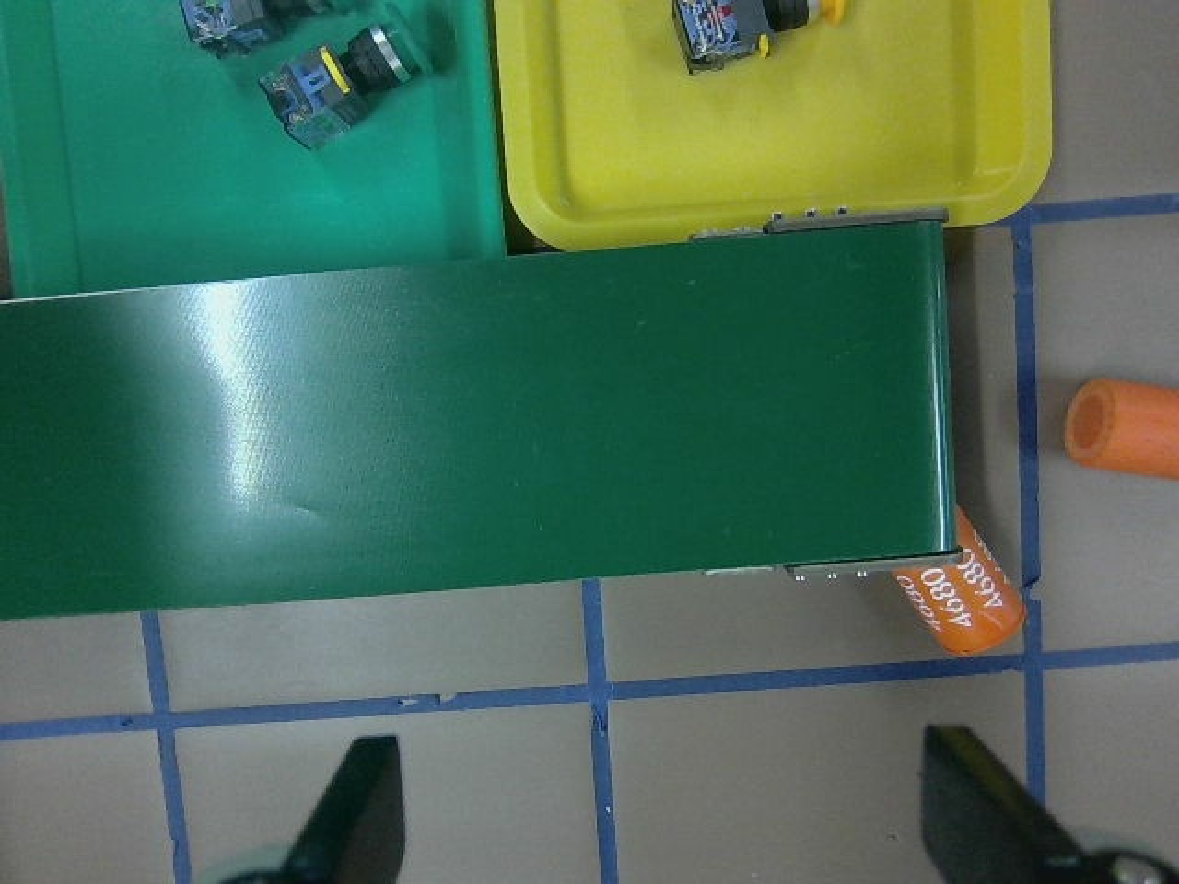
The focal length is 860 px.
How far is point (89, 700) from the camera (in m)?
0.480
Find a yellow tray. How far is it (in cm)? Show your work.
Location: (910, 105)
Edge pixels: (503, 124), (1049, 124)
Apparent span = 1049 - 503 = 546 px
Real span ≈ 26.2 cm
Distance from the camera = focal length × real span / apparent span = 860 × 26.2 / 546 = 41.3 cm
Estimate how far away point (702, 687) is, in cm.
46.9
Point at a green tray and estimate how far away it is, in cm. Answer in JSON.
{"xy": [153, 174], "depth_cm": 44.9}
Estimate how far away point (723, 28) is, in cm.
40.8
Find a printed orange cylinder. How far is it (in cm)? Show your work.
Location: (968, 603)
Edge pixels: (920, 616), (997, 563)
Apparent span = √((997 - 920)² + (616 - 563)²) = 93 px
Real span ≈ 4.5 cm
Distance from the camera = focal length × real span / apparent span = 860 × 4.5 / 93 = 41.6 cm
